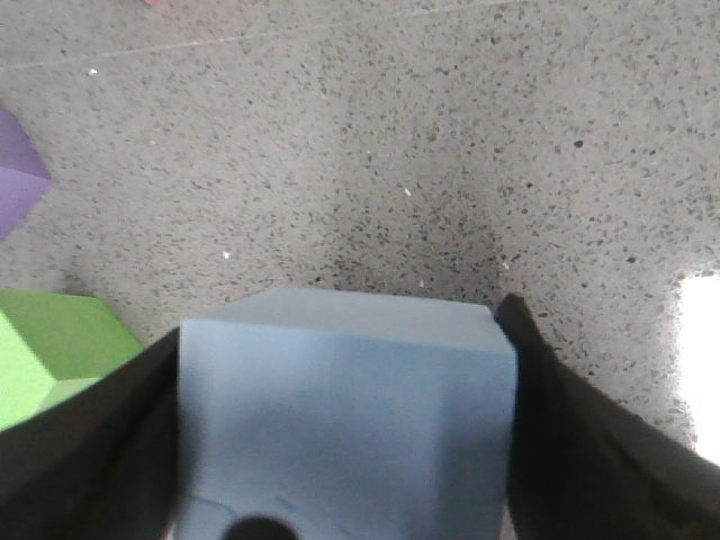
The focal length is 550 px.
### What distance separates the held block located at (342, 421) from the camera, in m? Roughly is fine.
About 0.09 m

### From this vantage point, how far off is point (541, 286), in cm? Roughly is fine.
About 21 cm

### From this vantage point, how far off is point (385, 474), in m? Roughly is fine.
About 0.09 m

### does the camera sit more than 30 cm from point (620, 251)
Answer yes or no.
No

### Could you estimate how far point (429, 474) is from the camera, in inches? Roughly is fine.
About 4 in

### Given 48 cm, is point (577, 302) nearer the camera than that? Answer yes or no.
Yes

